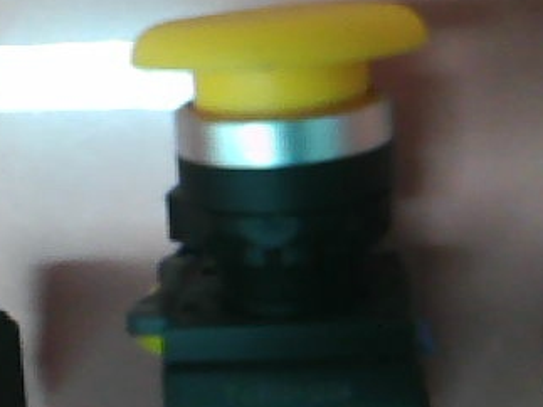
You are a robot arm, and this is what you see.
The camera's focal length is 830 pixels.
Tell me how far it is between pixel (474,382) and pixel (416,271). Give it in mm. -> Around 20 mm
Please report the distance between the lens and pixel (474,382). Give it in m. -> Around 0.137 m
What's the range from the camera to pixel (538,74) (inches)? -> Around 5.1 in
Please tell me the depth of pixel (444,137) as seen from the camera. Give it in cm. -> Around 13.1 cm
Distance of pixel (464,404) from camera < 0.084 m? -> No
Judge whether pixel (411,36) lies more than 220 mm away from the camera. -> No
